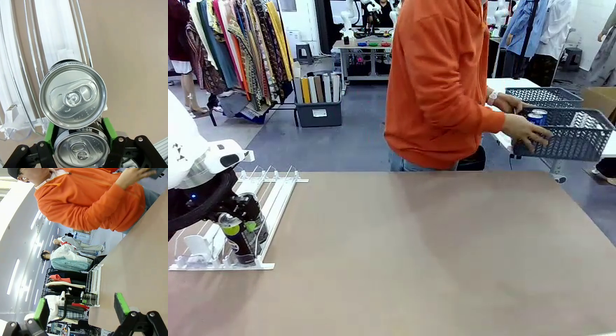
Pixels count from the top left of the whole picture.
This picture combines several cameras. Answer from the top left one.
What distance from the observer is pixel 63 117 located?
0.10 m

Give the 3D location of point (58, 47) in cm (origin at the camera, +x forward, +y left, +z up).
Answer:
(22.4, 4.5, 6.8)

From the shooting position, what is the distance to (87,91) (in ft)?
0.34

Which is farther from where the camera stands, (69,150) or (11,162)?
(69,150)

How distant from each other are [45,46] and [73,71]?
5.79 inches

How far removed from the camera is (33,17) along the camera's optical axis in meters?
0.21

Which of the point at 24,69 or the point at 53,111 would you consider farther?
the point at 24,69

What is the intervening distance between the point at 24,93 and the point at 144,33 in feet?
0.94

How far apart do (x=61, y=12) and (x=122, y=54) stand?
14.9 cm

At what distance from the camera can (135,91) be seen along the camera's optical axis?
10.77 inches

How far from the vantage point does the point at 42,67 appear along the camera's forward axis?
229mm

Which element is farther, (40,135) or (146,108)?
(146,108)

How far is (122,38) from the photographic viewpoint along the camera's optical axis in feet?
0.81

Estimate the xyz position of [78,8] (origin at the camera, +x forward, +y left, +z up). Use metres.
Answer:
(0.220, 0.009, 0.148)

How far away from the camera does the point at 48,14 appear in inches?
8.23

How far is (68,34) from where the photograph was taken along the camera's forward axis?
22.2 centimetres

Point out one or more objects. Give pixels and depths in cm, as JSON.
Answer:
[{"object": "can", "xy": [81, 151], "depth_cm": 10.6}]

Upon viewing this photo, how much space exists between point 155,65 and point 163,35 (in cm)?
8.3
